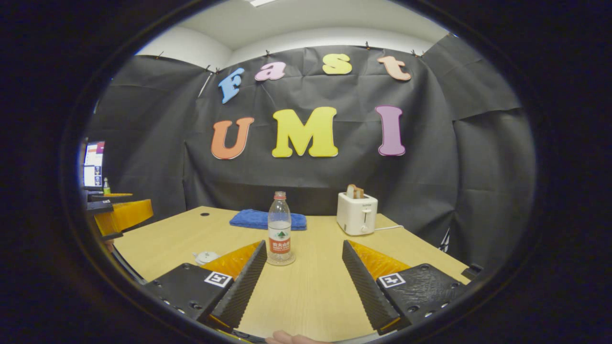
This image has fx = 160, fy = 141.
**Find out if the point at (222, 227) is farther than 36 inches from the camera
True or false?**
false

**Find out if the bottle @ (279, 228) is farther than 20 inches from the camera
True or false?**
false

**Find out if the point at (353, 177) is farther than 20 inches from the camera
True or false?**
true

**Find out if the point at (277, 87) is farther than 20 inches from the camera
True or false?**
true

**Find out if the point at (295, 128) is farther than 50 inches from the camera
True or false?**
false

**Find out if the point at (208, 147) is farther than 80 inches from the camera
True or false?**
false

